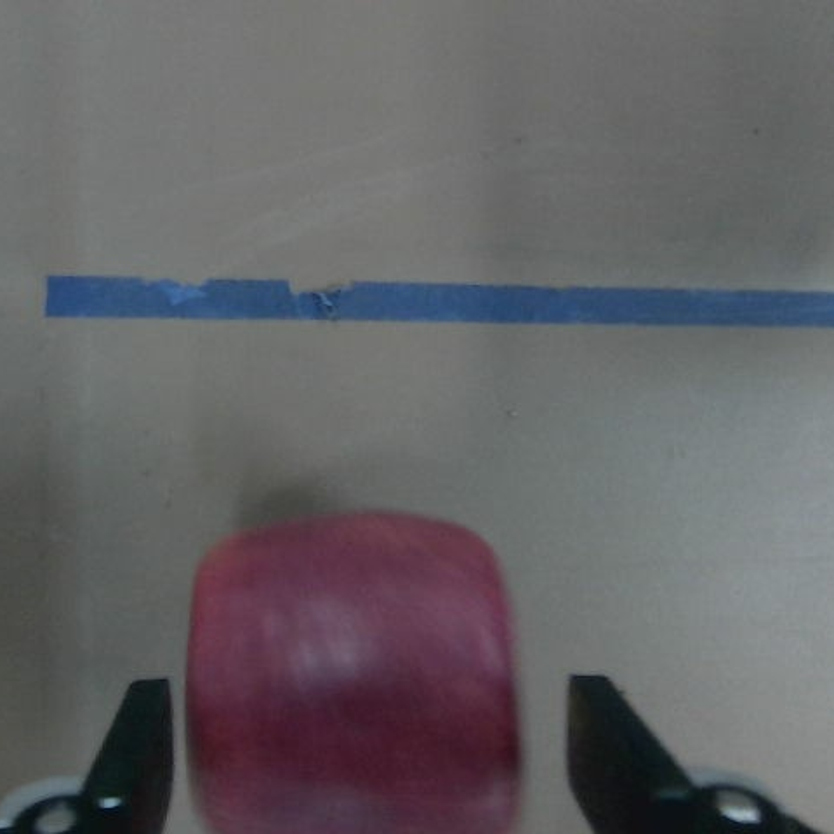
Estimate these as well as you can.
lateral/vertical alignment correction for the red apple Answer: Correction is 0.4cm left and 1.2cm up.
